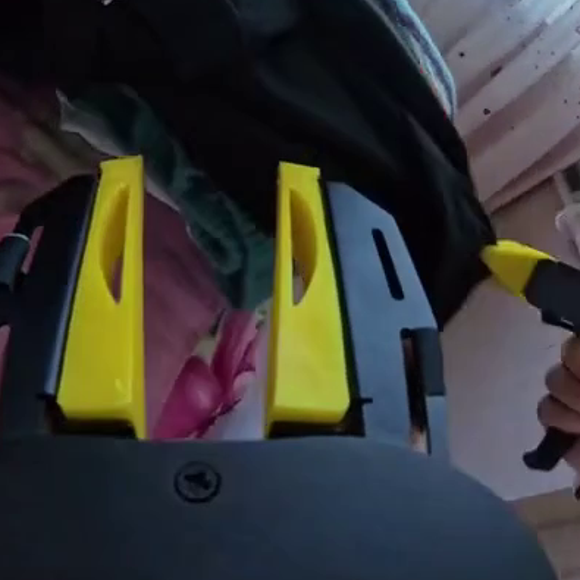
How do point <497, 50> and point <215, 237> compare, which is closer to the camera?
Point <215, 237>.
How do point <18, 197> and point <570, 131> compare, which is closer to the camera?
Point <18, 197>.
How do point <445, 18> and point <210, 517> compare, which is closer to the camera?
Point <210, 517>.
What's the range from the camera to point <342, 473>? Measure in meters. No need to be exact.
0.06 m.
